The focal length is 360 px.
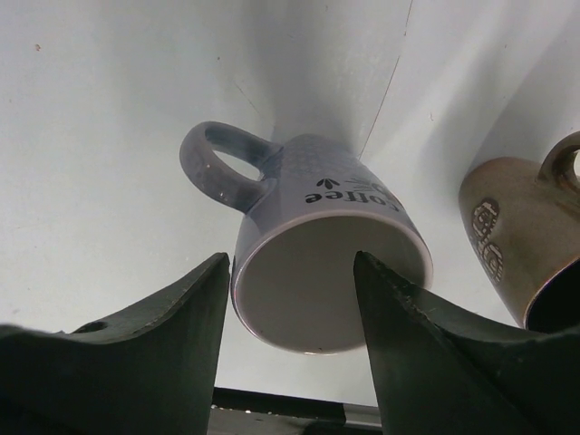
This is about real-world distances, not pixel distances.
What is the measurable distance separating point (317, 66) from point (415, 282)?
103 millimetres

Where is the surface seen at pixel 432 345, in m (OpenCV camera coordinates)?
(0.026, 0.024, 0.067)

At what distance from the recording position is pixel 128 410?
0.213 ft

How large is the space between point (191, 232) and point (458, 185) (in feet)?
0.512

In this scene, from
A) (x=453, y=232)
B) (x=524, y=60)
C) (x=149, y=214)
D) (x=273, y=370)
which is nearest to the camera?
(x=524, y=60)

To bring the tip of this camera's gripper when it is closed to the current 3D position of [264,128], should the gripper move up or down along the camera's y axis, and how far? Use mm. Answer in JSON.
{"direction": "up", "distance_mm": 62}

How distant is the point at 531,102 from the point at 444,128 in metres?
0.044

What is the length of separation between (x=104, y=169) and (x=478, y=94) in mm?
192

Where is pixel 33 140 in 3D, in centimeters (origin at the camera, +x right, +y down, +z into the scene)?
(-12.6, -3.9, 17.0)

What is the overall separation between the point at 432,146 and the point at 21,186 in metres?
0.217

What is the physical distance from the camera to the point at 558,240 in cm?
12.8

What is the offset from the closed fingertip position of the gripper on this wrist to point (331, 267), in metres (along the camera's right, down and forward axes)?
(0.017, 0.003, -0.001)

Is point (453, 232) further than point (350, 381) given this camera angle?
No

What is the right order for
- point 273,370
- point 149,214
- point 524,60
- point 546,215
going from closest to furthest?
point 546,215 → point 524,60 → point 149,214 → point 273,370

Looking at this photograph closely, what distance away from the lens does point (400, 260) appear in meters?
0.127

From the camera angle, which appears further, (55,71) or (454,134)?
(454,134)

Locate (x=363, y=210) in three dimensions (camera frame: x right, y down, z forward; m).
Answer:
(0.020, -0.003, 0.102)

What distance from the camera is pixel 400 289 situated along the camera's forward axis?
100mm

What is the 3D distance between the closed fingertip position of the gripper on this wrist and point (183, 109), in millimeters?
88

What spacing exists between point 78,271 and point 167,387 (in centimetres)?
17.4

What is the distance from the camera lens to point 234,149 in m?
0.158

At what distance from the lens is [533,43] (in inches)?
6.35

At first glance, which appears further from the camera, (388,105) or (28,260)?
(28,260)

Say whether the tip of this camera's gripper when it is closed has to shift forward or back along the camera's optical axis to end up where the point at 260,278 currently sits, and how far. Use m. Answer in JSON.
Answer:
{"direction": "back", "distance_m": 0.022}

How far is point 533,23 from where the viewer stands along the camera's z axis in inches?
6.15

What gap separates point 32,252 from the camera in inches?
8.15

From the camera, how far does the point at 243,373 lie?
0.958 ft
